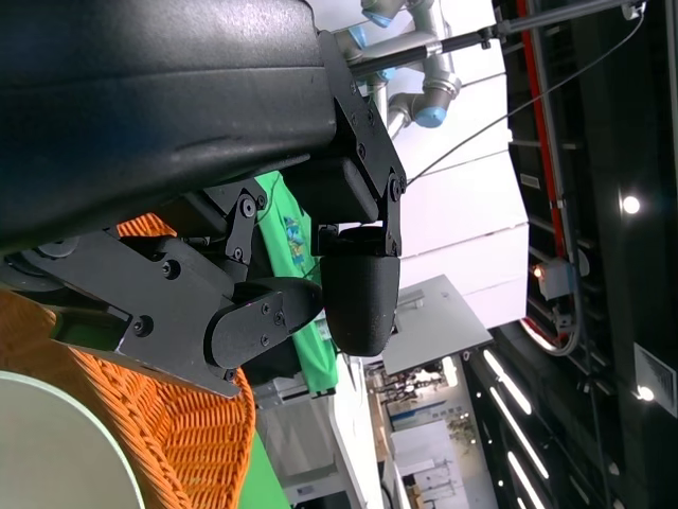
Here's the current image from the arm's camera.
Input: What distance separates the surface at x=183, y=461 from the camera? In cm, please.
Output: 37.0
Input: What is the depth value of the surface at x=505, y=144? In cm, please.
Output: 198.6
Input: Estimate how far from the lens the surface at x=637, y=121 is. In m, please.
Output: 2.775
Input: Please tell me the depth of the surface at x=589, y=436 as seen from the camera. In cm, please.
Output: 419.9
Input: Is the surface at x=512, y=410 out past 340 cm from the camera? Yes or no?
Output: yes
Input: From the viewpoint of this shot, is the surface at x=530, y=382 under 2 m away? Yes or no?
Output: no
